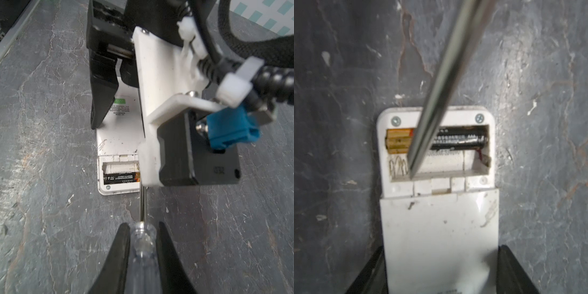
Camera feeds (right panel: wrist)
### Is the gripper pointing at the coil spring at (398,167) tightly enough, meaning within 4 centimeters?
No

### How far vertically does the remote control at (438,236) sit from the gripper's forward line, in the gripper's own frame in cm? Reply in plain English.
To line the gripper up with the remote control at (438,236) in its own frame, it must move 2 centimeters up.

